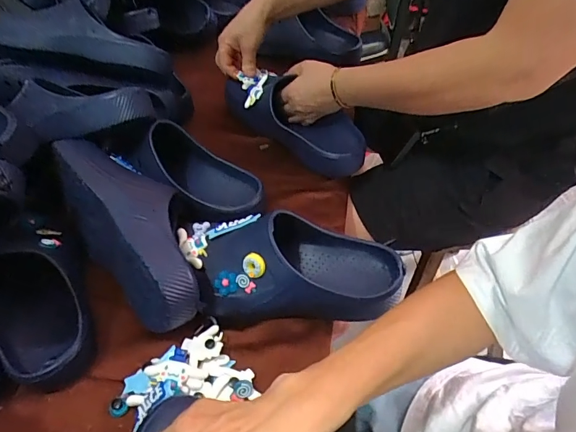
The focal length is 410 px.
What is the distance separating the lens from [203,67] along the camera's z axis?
0.917 meters

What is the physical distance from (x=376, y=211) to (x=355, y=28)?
82.7cm

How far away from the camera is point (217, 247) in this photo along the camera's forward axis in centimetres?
45.7

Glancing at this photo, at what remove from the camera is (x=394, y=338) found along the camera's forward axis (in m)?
0.303

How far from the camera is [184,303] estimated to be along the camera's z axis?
40.1 cm

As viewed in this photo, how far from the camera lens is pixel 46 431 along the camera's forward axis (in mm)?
403

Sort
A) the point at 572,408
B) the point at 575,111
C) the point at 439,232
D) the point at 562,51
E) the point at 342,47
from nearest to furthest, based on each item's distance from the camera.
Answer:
the point at 572,408
the point at 562,51
the point at 575,111
the point at 439,232
the point at 342,47

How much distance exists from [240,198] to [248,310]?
0.169 meters

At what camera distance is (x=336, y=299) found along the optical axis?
1.388ft

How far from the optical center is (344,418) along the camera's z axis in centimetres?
26.0

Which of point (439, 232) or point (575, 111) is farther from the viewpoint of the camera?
point (439, 232)

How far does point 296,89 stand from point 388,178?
19.2cm

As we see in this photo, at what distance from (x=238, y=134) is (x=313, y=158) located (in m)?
0.183

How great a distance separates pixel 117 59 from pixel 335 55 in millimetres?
436

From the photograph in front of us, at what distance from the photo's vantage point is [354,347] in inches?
11.61

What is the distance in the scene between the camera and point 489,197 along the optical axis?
59.3cm

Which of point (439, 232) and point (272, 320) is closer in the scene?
point (272, 320)

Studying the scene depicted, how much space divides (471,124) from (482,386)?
0.341 m

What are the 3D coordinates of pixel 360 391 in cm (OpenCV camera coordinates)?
(4.8, 11.7, 27.4)

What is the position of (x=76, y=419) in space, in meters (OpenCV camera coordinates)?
(-0.210, 0.202, 0.409)

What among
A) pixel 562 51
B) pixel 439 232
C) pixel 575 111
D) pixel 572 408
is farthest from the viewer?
pixel 439 232

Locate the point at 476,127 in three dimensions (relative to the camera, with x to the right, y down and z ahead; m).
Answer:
(0.264, -0.124, 0.575)
